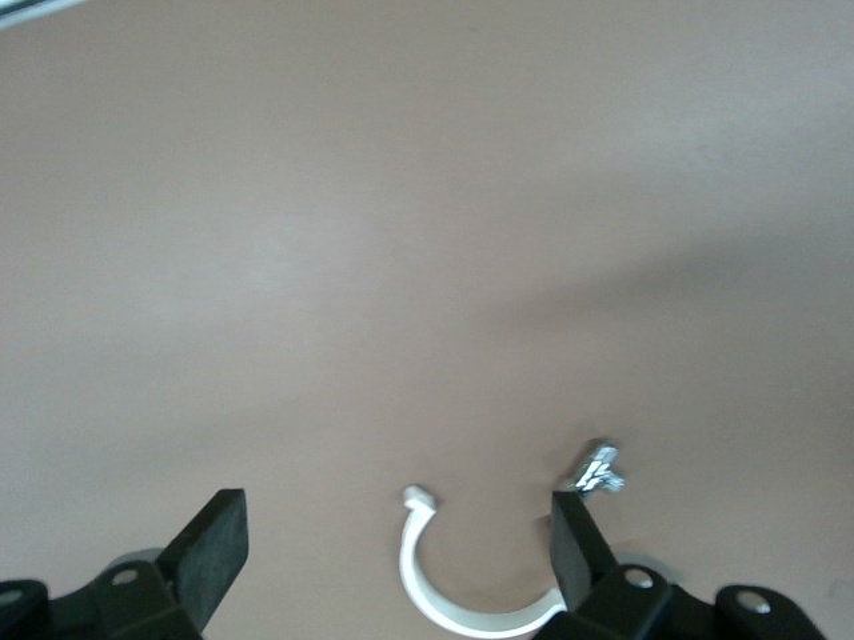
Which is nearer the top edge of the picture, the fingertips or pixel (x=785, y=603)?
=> The fingertips.
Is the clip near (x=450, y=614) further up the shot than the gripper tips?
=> No.
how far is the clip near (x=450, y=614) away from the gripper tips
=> Approximately 403 millimeters.
